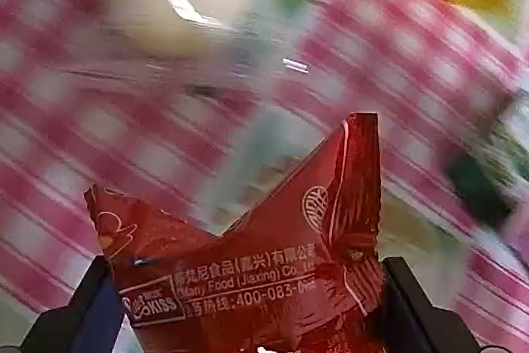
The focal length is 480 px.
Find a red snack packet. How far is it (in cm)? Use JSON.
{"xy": [255, 308], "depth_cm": 9.8}
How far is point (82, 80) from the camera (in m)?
0.184
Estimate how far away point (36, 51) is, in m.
0.181
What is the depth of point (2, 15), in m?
0.181
